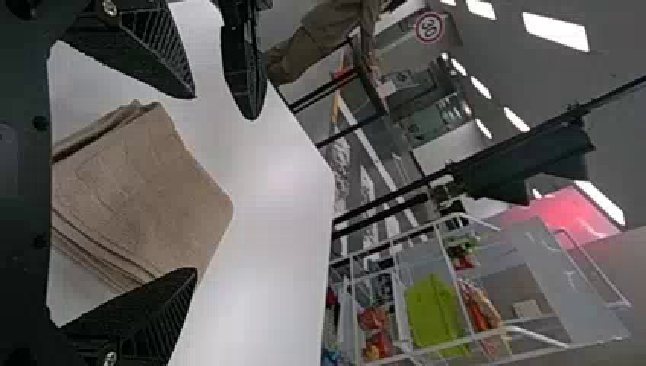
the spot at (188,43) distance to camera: 0.62 metres
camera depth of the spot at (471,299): 1.54 metres
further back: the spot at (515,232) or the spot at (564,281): the spot at (515,232)
